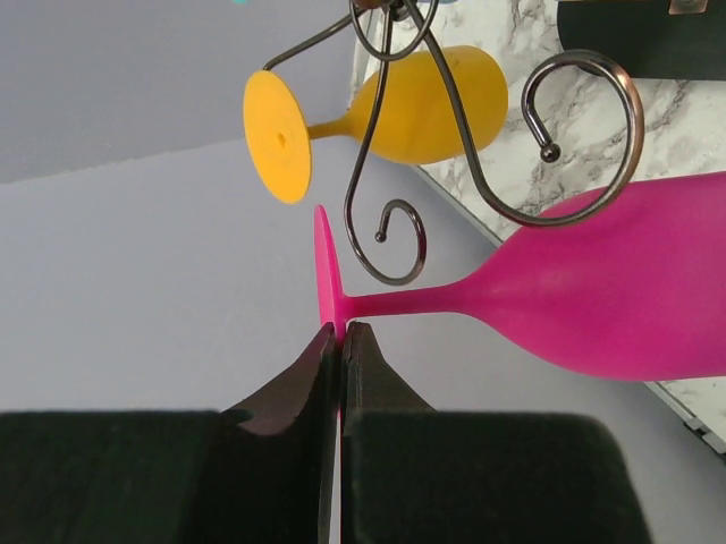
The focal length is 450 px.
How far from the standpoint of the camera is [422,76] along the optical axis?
0.289 metres

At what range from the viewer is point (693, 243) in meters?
0.146

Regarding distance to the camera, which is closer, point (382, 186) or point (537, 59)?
point (537, 59)

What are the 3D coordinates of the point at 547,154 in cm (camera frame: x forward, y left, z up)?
(13.4, -5.5, 3.7)

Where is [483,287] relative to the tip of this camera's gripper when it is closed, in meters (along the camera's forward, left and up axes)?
(0.012, -0.049, 0.015)

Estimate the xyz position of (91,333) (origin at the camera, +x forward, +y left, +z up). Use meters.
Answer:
(0.411, 0.257, -0.052)

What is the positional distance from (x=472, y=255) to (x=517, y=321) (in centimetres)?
46.4

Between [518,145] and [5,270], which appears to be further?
[518,145]

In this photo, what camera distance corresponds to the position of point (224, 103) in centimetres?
62.6

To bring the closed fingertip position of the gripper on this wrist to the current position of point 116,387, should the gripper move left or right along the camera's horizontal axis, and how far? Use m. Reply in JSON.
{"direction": "left", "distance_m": 0.211}

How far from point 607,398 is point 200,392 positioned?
0.434 m

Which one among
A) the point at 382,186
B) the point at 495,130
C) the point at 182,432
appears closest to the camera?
the point at 182,432

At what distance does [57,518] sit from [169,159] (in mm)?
660

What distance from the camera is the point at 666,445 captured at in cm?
47.3

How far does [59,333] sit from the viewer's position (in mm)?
404

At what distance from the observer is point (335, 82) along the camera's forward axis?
716 millimetres

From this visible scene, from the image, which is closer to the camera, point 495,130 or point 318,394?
point 318,394

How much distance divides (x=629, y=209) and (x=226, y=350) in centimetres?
37.0

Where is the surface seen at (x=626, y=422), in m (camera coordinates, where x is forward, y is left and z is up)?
(0.483, -0.285, -0.158)

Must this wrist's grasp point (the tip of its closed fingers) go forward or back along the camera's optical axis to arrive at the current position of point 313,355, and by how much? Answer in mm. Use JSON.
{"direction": "back", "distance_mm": 39}

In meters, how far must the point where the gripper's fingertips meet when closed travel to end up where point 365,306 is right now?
0.011

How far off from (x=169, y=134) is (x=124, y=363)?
0.346 meters

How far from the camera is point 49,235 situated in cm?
47.7

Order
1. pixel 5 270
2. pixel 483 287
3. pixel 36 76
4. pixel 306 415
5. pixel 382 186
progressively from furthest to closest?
pixel 382 186
pixel 36 76
pixel 5 270
pixel 483 287
pixel 306 415

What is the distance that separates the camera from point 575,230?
6.21 inches

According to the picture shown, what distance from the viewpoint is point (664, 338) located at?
0.149 metres

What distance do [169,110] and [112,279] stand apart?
25.7 centimetres
